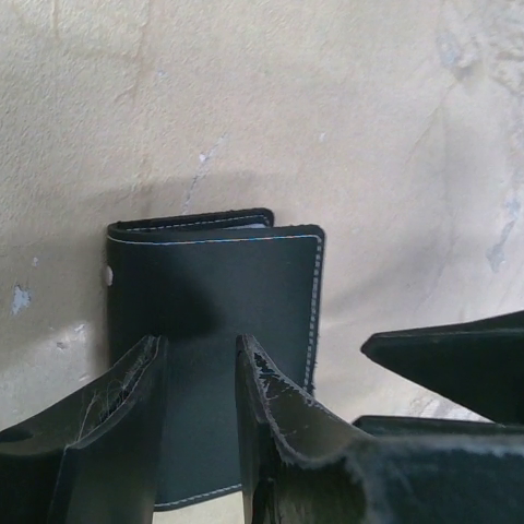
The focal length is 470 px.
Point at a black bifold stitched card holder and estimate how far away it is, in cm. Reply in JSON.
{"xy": [213, 273], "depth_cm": 15.7}
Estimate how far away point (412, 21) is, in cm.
22.1
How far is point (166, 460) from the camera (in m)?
0.167
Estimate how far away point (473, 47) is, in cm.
25.9
